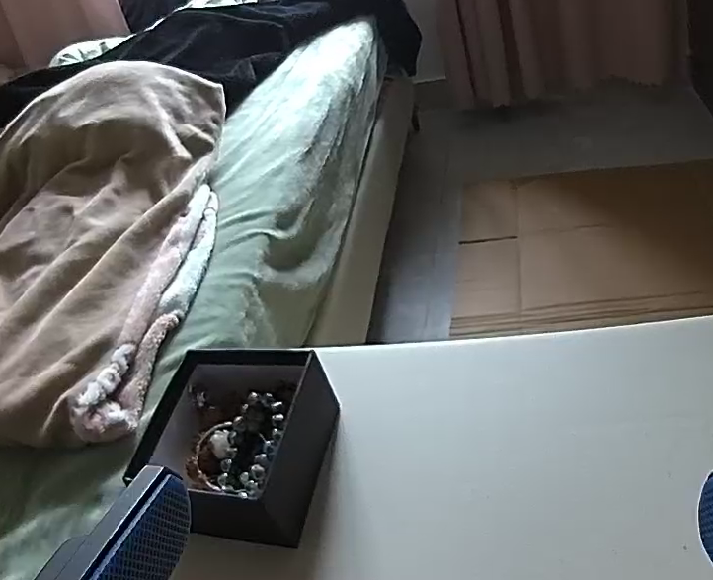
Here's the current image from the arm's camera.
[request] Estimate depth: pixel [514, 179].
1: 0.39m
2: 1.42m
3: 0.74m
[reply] 2: 1.42m
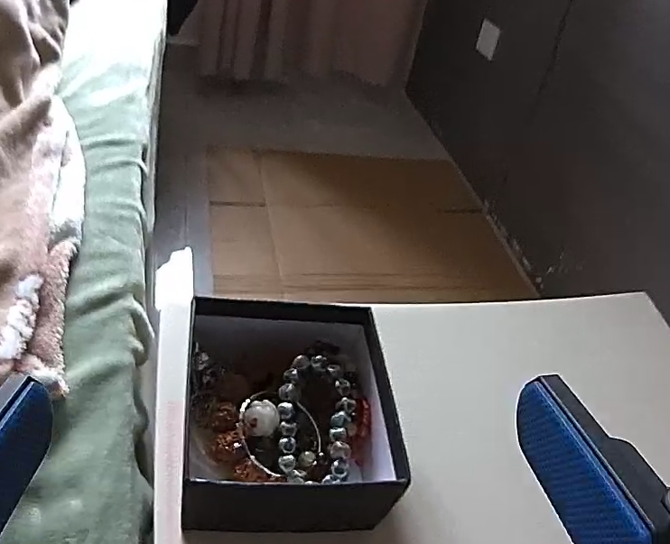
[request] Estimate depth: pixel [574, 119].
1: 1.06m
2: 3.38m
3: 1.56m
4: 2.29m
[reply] 1: 1.06m
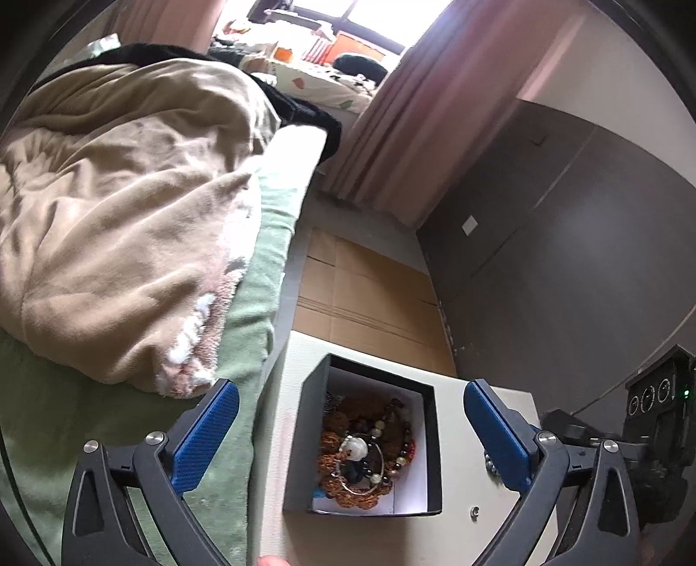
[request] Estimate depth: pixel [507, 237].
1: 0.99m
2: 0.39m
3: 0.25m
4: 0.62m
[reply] 1: 0.99m
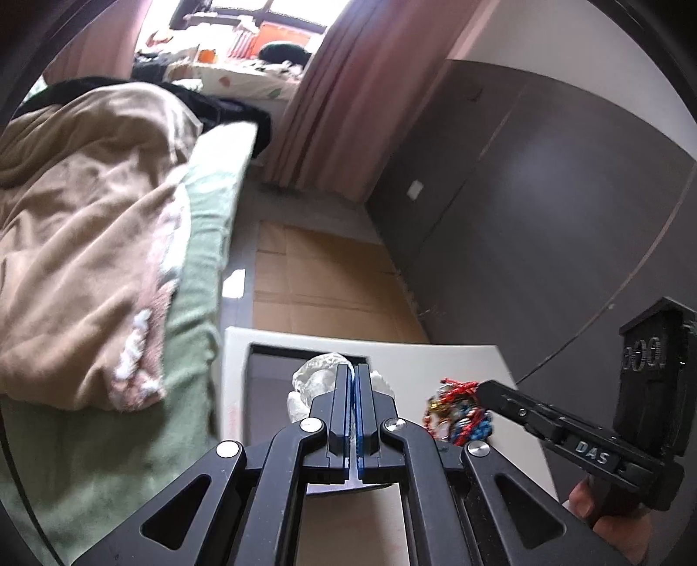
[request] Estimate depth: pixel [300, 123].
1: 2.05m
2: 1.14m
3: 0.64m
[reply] 2: 1.14m
